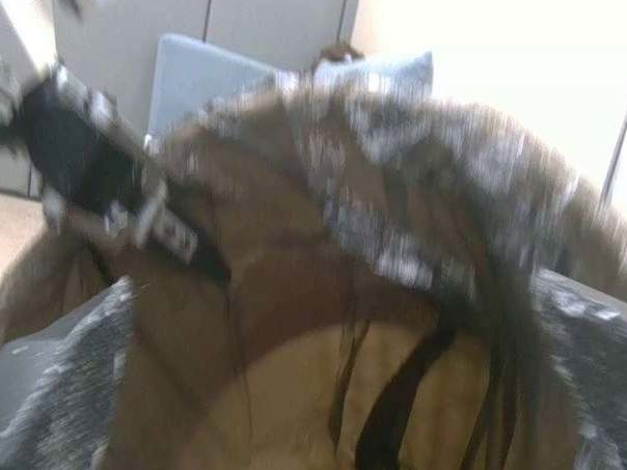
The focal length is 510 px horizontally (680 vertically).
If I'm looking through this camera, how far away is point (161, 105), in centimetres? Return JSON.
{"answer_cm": 170.7}
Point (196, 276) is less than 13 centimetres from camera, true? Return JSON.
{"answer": false}
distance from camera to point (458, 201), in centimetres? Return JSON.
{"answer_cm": 17.6}
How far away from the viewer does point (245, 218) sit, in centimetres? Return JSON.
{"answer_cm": 25.2}
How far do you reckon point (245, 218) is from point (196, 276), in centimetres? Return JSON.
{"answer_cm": 3.9}
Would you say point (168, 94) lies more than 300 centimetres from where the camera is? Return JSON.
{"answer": false}
